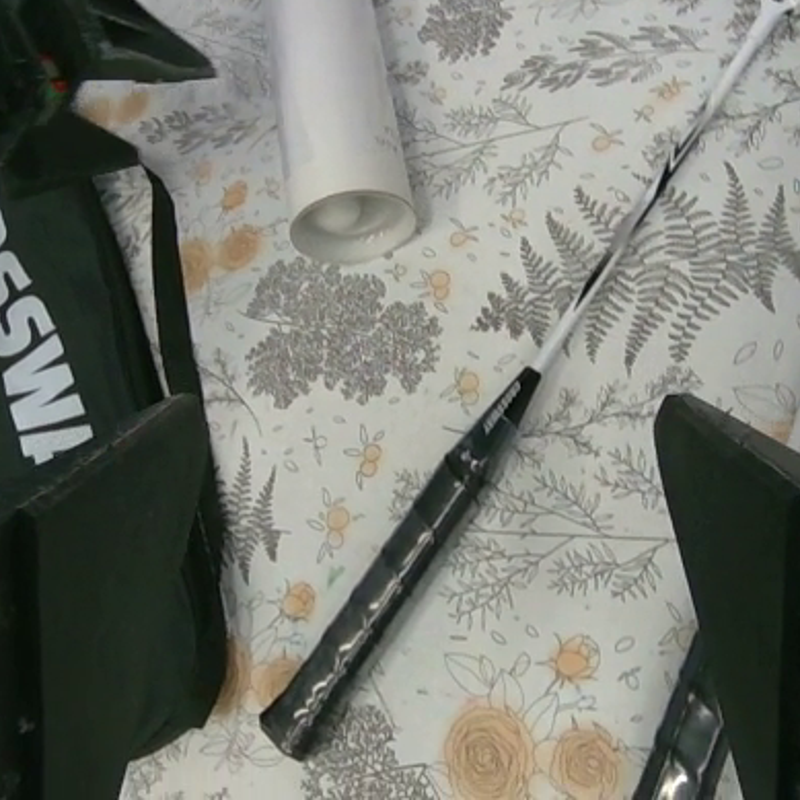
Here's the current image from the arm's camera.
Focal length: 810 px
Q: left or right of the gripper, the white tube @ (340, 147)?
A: I'd say left.
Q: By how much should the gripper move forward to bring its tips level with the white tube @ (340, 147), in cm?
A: It's 24.8 cm.
